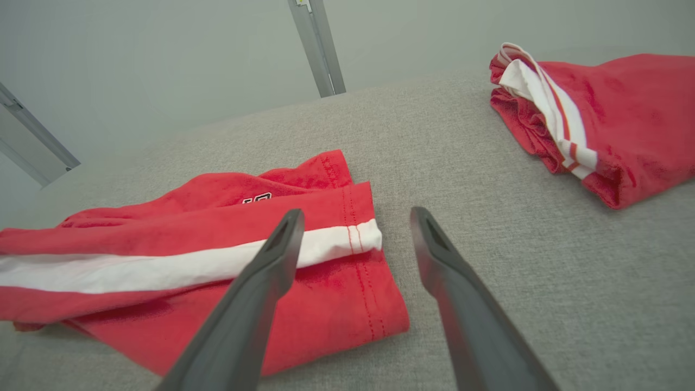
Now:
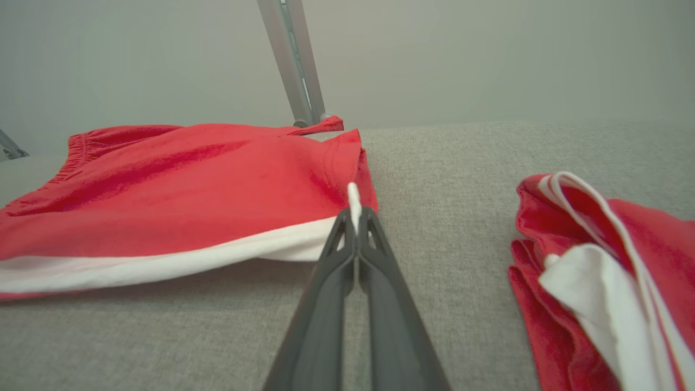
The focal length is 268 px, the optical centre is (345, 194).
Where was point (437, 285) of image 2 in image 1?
[451, 107]
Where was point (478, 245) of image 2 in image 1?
[468, 92]
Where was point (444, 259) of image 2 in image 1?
[453, 100]
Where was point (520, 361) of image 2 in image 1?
[492, 117]
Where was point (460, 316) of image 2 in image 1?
[464, 113]
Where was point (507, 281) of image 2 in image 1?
[484, 99]
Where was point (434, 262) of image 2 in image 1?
[448, 102]
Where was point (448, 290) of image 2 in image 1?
[457, 107]
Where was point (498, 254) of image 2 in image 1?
[479, 93]
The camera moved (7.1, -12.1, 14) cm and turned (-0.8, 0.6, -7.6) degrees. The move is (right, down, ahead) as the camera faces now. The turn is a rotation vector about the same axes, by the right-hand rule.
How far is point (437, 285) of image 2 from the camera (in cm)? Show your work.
In image 1: (451, 107)
Lens distortion: small
With the camera's turn undone = (451, 107) rotated by (0.8, -0.6, 7.6) degrees = (459, 118)
Shift in y = 118 − 285 = -167 px
Pixels from centre = 118 − 194 = -76 px
Depth = (focal length × move down − pixels from centre × move ahead) / shift = (268 × (-12.1) − (-76) × 14) / (-167) = (-3242.8 − (-1064)) / (-167) = -2178.8 / (-167) = 13.0 cm
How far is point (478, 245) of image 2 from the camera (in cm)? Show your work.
In image 1: (468, 92)
Lens distortion: small
With the camera's turn undone = (468, 92) rotated by (0.8, -0.6, 7.6) degrees = (478, 105)
Shift in y = 105 − 245 = -140 px
Pixels from centre = 105 − 194 = -89 px
Depth = (focal length × move down − pixels from centre × move ahead) / shift = (268 × (-12.1) − (-89) × 14) / (-140) = (-3242.8 − (-1246)) / (-140) = -1996.8 / (-140) = 14.3 cm
